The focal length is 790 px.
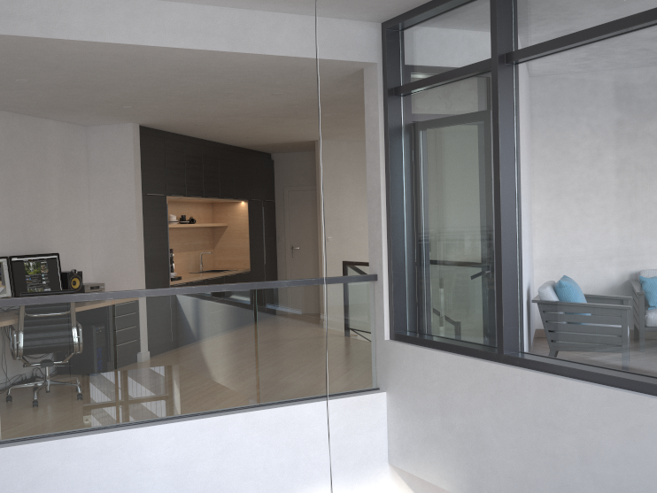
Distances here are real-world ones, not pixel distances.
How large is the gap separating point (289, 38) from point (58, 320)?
8.25ft

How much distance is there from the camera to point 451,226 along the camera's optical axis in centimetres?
551

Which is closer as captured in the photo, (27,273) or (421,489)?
(421,489)

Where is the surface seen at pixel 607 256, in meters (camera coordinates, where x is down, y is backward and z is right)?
(0.05, -4.32, 1.52)

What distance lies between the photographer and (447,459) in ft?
17.6

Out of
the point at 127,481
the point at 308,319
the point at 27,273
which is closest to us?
the point at 127,481

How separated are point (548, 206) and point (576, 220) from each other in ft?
0.77

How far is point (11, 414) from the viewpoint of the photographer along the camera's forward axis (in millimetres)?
4814

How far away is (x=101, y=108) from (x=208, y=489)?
406 cm

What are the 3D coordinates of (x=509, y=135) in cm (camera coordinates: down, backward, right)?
(-68, -489, 112)

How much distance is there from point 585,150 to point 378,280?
2.09 meters

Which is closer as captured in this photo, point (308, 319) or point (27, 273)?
point (308, 319)

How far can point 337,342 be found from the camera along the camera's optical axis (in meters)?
5.93

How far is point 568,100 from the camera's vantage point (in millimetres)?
4529

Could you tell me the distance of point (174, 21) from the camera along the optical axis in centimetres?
519

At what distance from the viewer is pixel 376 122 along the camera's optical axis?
5.99 metres

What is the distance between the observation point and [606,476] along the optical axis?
4.17 meters

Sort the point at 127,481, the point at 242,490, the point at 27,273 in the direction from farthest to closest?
the point at 27,273 > the point at 242,490 > the point at 127,481

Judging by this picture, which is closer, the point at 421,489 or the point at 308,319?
the point at 308,319

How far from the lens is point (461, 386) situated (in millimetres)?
5205

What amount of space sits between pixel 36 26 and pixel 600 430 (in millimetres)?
4017

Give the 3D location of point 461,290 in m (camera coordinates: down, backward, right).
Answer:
(0.31, -5.44, 0.92)

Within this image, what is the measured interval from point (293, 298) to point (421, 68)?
1917 millimetres
